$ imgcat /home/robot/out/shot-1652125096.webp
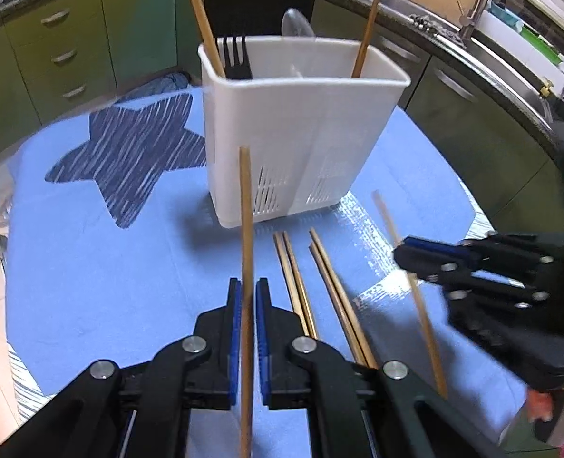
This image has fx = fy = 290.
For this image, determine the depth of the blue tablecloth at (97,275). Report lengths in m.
About 0.223m

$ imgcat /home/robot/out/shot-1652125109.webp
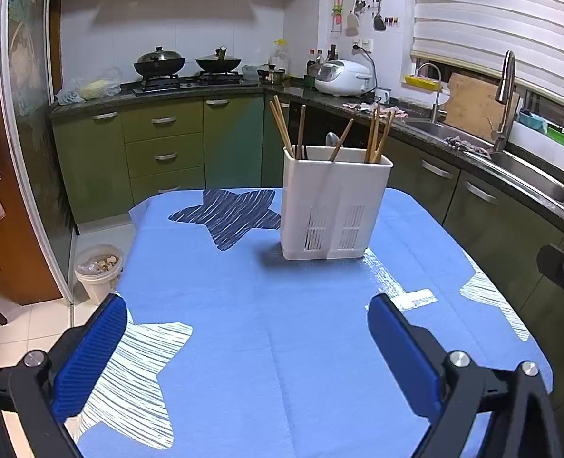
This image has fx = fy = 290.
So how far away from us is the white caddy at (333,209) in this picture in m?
About 0.394m

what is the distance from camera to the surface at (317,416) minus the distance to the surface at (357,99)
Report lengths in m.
About -1.252m

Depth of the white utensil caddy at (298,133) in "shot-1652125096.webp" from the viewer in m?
About 0.187m

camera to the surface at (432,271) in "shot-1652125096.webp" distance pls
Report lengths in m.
About 0.161m

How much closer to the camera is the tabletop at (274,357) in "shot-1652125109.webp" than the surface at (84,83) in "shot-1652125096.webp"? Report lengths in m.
0.820m

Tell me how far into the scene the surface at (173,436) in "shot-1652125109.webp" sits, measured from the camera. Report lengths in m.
About 0.204m

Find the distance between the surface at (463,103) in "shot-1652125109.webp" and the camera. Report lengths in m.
About 1.134m

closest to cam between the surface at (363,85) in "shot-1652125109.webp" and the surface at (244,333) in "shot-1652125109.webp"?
The surface at (244,333) in "shot-1652125109.webp"

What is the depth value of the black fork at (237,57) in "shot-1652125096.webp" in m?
About 0.178m

